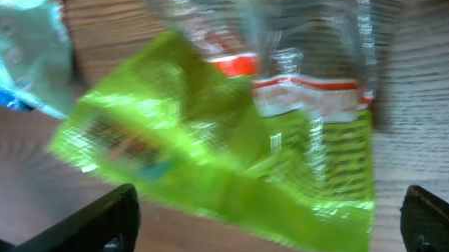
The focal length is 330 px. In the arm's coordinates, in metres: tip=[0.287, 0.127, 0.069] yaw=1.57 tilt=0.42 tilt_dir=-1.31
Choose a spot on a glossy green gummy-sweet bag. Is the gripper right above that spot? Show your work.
Glossy green gummy-sweet bag: pixel (226, 121)
Where the gripper would land: (307, 129)
Gap right in the picture ≈ -0.036 m
Gap up in the picture ≈ -0.007 m (measured in the arm's xy plane; from this camera angle, the point appears above the landing spot)
Picture right, in the arm's axes = (cos(yaw), sin(yaw)) = (cos(1.57), sin(1.57)) = (0.001, 1.000)
Picture up, in the arm's axes = (-sin(yaw), cos(yaw)) = (-1.000, 0.001)
Move = gap right * picture right + gap up * picture up = -0.036 * (0.001, 1.000) + (-0.007) * (-1.000, 0.001) = (0.007, -0.036) m
New position = tip + move = (0.287, 0.127) + (0.007, -0.036) = (0.294, 0.091) m
Length of the move = sqrt(0.007^2 + (-0.036)^2) = 0.037 m
Lined up (within 0.02 m)? 0.037 >= 0.02, so no
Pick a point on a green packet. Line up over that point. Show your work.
Green packet: pixel (165, 131)
Where the gripper would land: (307, 129)
Gap right in the picture ≈ -0.060 m
Gap up in the picture ≈ -0.011 m
Picture right, in the arm's axes = (cos(yaw), sin(yaw)) = (cos(1.57), sin(1.57)) = (0.001, 1.000)
Picture up, in the arm's axes = (-sin(yaw), cos(yaw)) = (-1.000, 0.001)
Move = gap right * picture right + gap up * picture up = -0.060 * (0.001, 1.000) + (-0.011) * (-1.000, 0.001) = (0.011, -0.060) m
New position = tip + move = (0.287, 0.127) + (0.011, -0.060) = (0.298, 0.067) m
Length of the move = sqrt(0.011^2 + (-0.060)^2) = 0.061 m
Lined up to begin with (within 0.02 m)? 0.061 >= 0.02, so no
